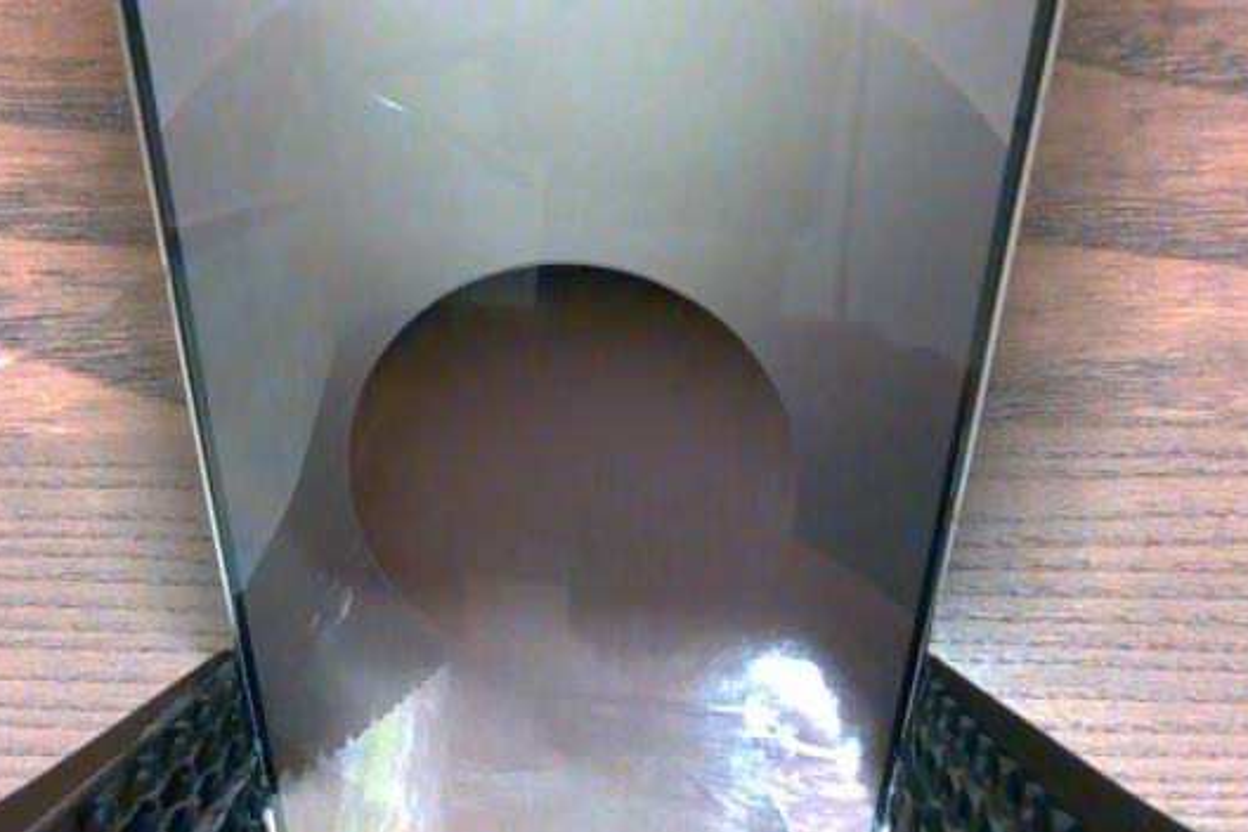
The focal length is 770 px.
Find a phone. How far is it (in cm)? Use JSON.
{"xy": [587, 239], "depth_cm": 7.0}
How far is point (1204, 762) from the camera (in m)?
0.10
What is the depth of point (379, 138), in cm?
6.7
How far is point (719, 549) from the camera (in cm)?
8.1
